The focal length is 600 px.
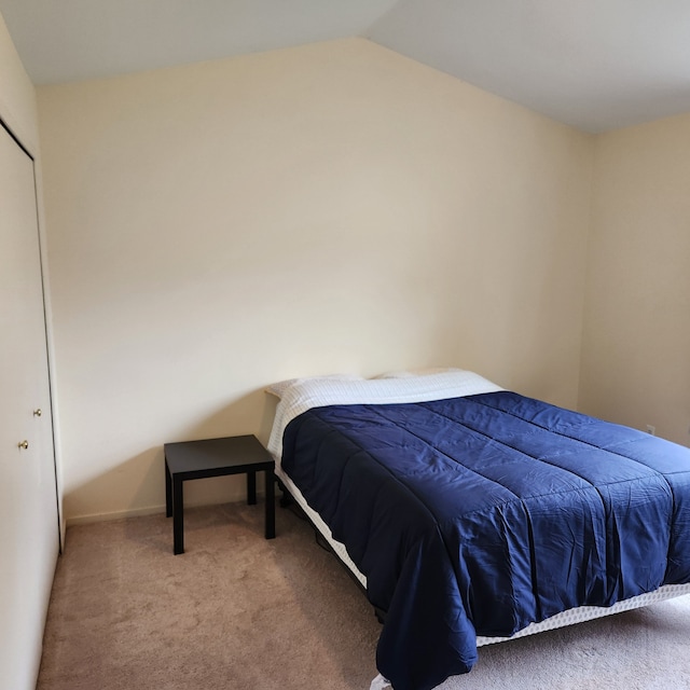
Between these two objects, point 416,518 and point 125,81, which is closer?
point 416,518

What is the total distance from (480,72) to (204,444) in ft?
8.40

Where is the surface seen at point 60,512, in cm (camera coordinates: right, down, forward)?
(-137, 81, 290)

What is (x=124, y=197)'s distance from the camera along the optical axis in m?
3.00

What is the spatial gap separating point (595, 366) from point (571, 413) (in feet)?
3.95

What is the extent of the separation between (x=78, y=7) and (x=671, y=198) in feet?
10.2

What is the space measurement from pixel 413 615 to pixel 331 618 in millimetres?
632

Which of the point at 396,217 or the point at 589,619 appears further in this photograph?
the point at 396,217

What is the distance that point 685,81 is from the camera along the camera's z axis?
295 centimetres

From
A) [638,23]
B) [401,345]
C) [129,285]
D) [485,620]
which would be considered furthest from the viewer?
[401,345]

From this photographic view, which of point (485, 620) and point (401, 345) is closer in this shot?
point (485, 620)

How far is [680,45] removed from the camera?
2607mm

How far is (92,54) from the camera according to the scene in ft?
8.21

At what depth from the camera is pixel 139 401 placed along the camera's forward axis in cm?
316

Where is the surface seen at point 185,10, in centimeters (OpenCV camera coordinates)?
(-60, -127, 228)

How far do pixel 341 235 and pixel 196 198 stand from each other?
0.83m

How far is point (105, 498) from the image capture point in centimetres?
316

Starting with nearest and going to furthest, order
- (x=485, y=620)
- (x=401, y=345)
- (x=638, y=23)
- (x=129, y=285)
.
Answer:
(x=485, y=620) < (x=638, y=23) < (x=129, y=285) < (x=401, y=345)

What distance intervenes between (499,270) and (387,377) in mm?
1085

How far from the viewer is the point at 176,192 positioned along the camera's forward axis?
3.09 m

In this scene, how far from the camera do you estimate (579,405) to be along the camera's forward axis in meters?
4.20

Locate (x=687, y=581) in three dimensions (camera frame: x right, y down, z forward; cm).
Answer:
(122, 85, 215)

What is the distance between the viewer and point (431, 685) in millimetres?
1760
